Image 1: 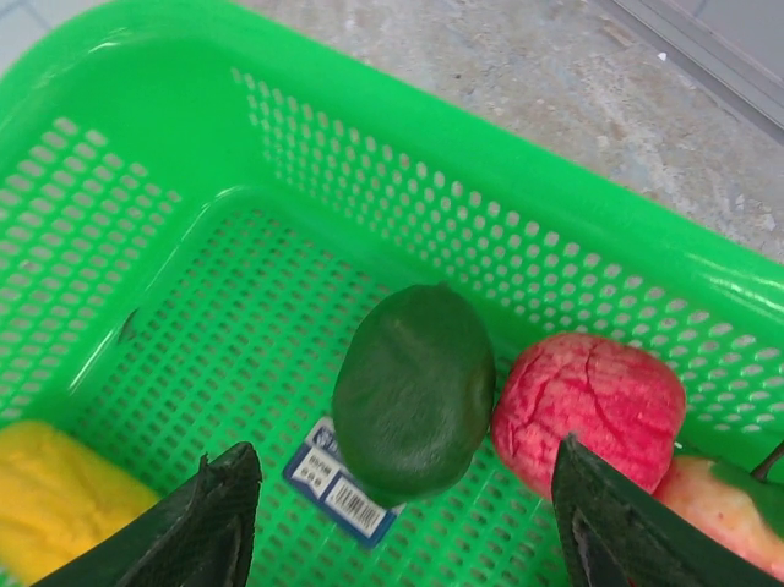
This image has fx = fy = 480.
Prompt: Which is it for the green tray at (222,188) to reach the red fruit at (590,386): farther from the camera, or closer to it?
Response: closer

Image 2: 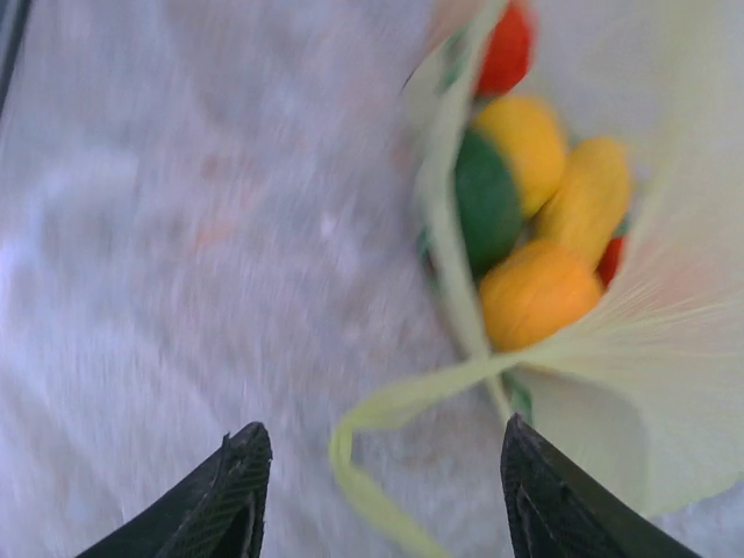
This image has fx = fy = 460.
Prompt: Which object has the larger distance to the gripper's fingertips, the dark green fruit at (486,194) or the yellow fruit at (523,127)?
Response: the yellow fruit

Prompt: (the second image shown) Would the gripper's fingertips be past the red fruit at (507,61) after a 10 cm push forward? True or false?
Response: false

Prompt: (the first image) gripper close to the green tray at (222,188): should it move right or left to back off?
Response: right

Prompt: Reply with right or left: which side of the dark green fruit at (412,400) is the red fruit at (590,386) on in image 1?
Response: right

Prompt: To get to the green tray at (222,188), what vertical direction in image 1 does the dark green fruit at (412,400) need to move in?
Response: up

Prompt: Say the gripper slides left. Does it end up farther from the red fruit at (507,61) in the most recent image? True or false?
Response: true

